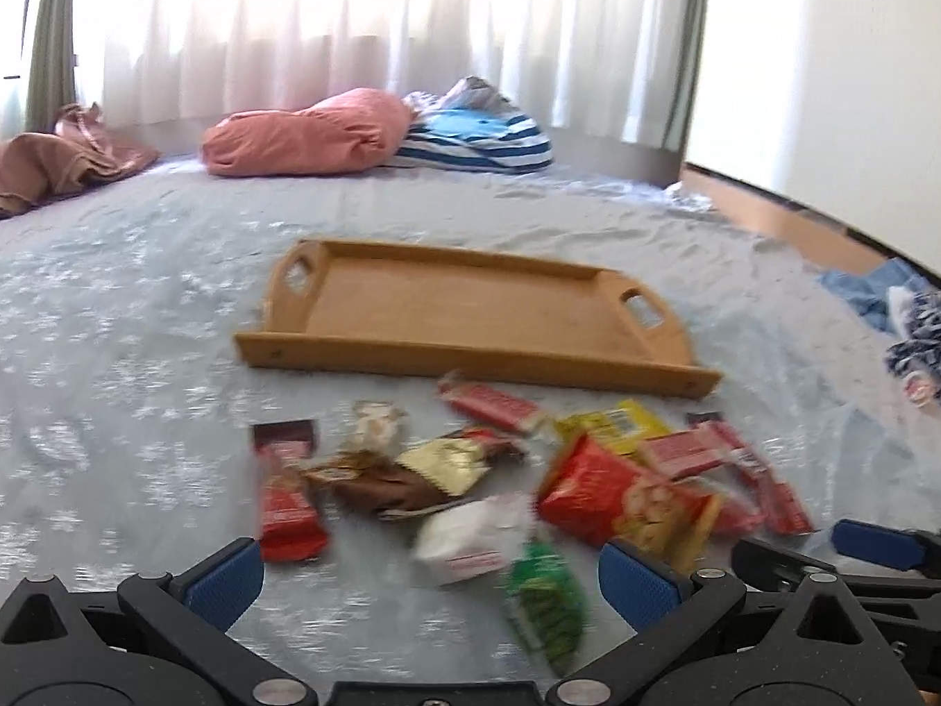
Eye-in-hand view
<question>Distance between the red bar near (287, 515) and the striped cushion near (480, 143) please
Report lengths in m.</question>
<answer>Around 1.346 m.</answer>
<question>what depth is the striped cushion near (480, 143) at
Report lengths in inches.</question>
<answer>Around 50.8 in.</answer>
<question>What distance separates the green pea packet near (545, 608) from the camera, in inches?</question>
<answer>Around 7.1 in.</answer>
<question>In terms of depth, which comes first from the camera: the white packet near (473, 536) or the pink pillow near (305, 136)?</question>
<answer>The white packet.</answer>
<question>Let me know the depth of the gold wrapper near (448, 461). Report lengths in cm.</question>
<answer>Around 26.9 cm.</answer>
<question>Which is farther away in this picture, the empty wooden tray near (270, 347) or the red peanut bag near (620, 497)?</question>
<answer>The empty wooden tray.</answer>
